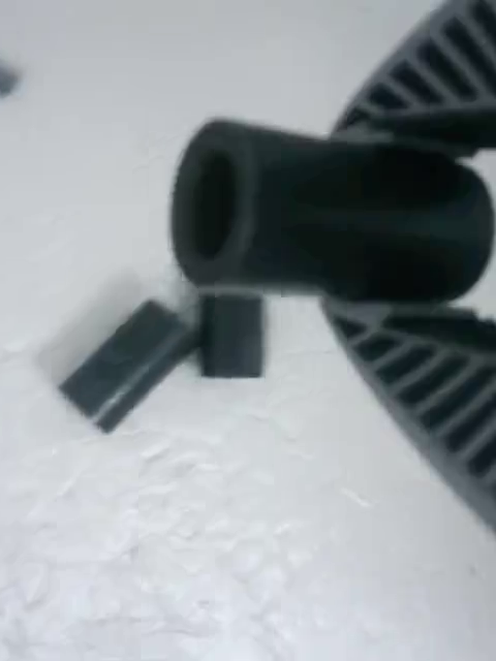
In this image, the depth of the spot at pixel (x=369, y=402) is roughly 249 millimeters.
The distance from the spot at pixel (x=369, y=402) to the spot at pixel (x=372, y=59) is 177 millimeters.
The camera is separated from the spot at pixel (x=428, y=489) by 244 millimeters.
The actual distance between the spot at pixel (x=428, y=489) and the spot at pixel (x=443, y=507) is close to 12 millimeters.
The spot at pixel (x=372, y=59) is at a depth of 240 millimeters.
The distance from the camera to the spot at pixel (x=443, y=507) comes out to 243 millimeters.
